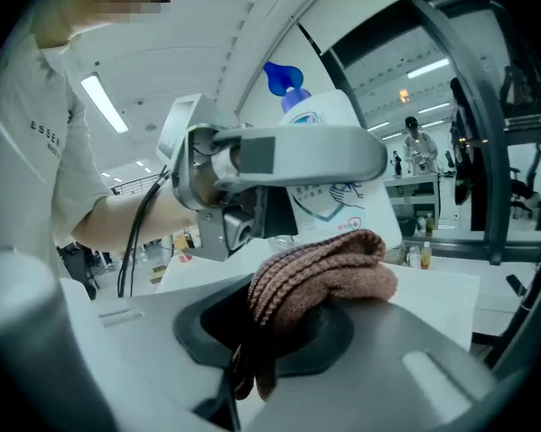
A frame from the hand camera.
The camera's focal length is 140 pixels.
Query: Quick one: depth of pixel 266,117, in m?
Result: Looks like 1.407 meters.
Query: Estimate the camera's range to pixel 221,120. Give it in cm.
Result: About 11.9 centimeters.
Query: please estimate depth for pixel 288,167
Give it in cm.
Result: Maybe 8.1 centimeters.
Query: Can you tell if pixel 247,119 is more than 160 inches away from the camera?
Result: No
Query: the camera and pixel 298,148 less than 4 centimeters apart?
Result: No
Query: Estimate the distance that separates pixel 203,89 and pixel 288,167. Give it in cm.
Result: About 265.0 centimeters.
